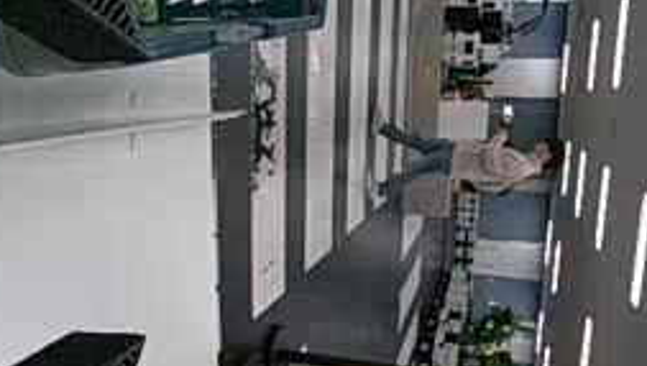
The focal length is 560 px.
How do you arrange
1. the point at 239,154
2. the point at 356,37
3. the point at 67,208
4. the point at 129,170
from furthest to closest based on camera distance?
the point at 356,37 > the point at 239,154 > the point at 129,170 > the point at 67,208

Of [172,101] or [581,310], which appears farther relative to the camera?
[581,310]

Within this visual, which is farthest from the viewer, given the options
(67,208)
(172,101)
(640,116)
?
(640,116)

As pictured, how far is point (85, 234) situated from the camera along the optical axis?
443 millimetres

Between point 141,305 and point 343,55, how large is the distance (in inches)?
135.06

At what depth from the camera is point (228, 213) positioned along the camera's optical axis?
232.9cm

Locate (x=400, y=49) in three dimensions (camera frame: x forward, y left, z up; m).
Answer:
(5.737, -0.796, 1.369)

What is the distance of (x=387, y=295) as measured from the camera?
617.4cm

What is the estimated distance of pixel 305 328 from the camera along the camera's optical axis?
11.267 feet

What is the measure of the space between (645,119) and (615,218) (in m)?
1.604

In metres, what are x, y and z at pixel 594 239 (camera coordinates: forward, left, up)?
(8.428, -4.208, -0.877)

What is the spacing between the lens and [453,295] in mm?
11516

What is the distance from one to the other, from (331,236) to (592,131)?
23.844 feet

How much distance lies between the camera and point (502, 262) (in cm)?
1371.4

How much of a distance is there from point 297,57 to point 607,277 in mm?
6212

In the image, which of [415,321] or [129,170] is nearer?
[129,170]

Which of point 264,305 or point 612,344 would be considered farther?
point 612,344

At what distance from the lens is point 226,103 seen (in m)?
2.252

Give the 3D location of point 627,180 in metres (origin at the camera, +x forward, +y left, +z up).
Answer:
(6.712, -3.763, 0.029)

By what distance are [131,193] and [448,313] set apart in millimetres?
10374

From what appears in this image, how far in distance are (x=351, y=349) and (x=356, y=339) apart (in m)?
0.192

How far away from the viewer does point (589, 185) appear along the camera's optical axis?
9.131 m

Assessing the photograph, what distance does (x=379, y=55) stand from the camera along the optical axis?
487.6 centimetres
